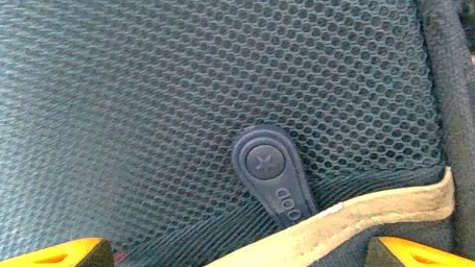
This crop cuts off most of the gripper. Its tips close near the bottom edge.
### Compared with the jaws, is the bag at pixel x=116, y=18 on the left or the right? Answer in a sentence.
With respect to the fingers, the bag at pixel x=116, y=18 is located on the left.

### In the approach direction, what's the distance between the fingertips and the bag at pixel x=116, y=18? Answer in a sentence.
The forward offset of the bag at pixel x=116, y=18 from the gripper's fingertips along the gripper's pointing direction is 14 millimetres.

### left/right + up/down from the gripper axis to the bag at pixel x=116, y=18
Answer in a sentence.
The in-plane displacement from the gripper axis to the bag at pixel x=116, y=18 amounts to 25 millimetres to the left and 51 millimetres up.

